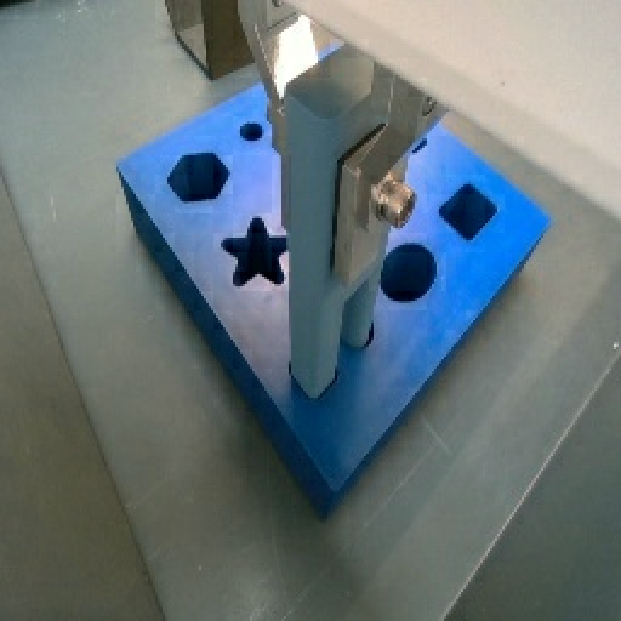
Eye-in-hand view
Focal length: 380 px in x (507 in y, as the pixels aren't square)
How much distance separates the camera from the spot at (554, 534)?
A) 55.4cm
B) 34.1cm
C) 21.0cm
C
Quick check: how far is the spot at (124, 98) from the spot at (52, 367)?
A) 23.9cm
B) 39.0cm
A
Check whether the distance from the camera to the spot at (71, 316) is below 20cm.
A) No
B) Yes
A
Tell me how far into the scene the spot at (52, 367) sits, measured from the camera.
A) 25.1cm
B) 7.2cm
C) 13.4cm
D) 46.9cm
A
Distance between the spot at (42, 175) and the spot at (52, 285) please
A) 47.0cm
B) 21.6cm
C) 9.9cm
C
